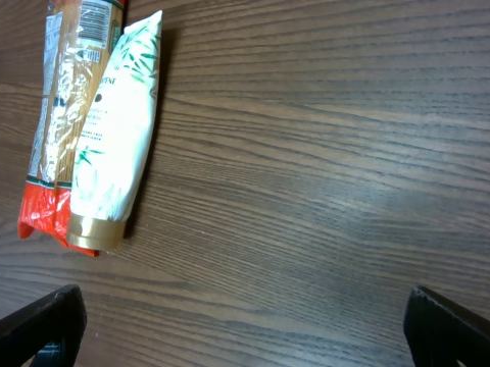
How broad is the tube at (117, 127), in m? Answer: 0.057
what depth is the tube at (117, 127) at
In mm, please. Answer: 285
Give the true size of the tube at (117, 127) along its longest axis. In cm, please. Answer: 20.4
